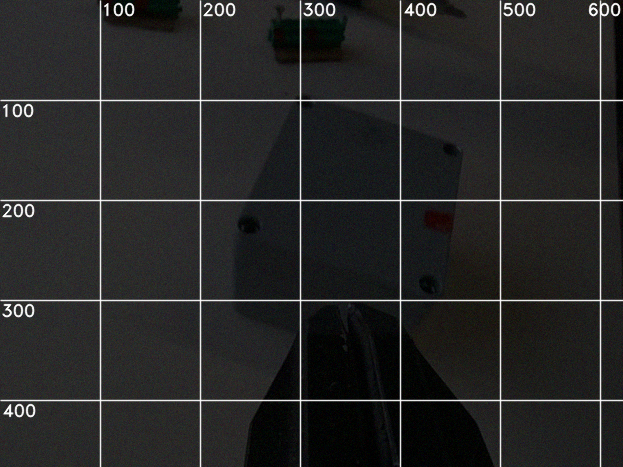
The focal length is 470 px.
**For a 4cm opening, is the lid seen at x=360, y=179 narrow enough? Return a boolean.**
False

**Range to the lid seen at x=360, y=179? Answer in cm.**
16.9

